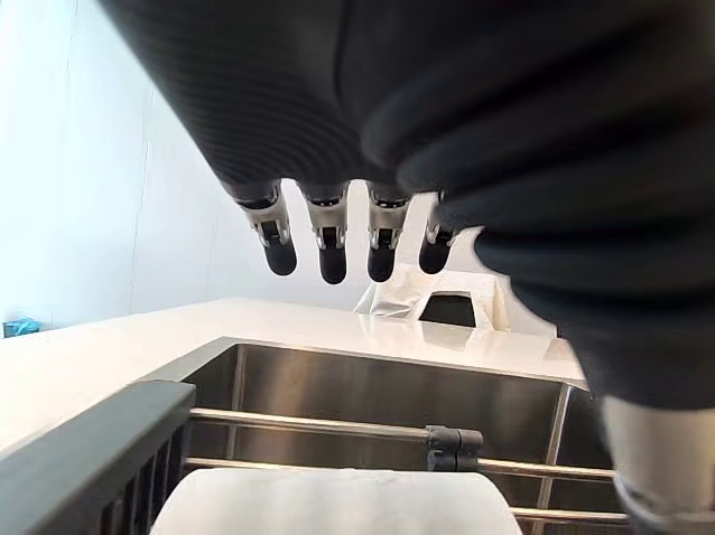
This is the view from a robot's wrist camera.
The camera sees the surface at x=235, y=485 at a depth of 9.1 cm.
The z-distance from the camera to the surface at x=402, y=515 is 7.9 cm.
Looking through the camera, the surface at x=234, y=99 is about 6.7 cm away.
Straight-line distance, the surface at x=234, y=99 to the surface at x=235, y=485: 9.5 cm.
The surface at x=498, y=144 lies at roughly 5.4 cm from the camera.
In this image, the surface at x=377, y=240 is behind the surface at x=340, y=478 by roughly 8.1 cm.
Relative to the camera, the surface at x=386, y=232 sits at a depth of 16.1 cm.
